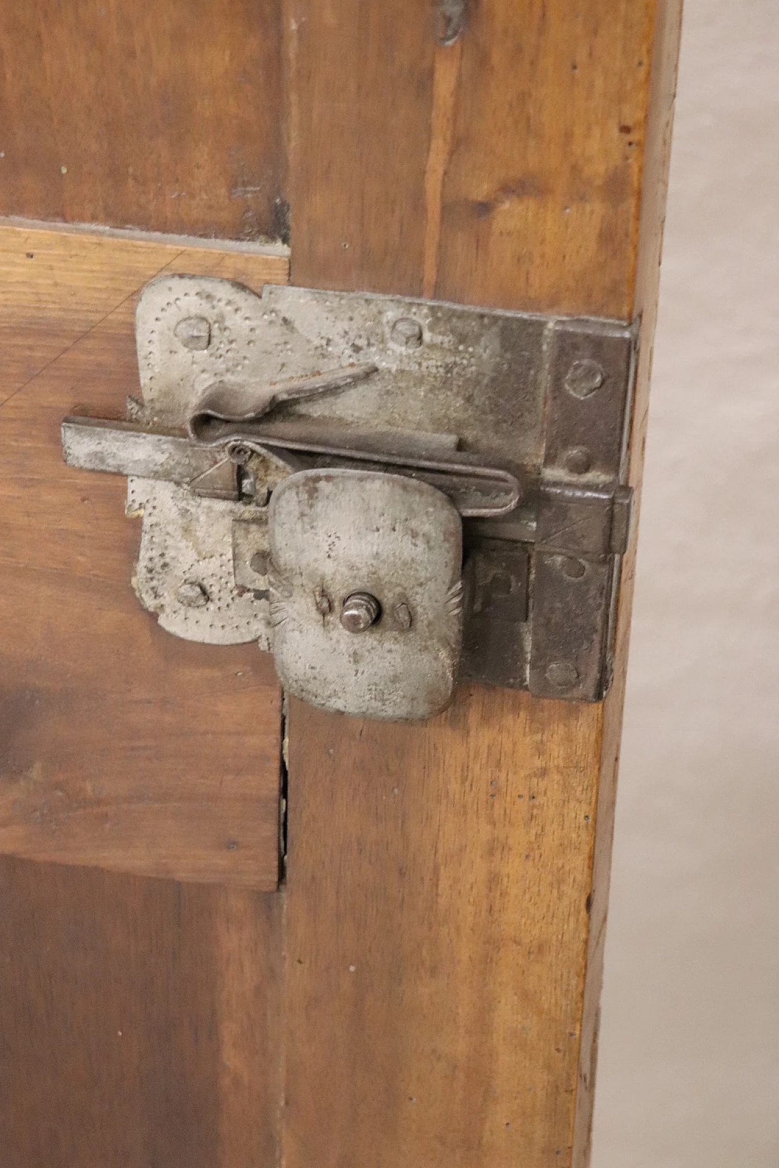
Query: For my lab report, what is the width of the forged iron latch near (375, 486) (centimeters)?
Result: Something like 20.5 centimeters.
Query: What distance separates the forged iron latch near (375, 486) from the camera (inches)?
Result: 34.4 inches, roughly.
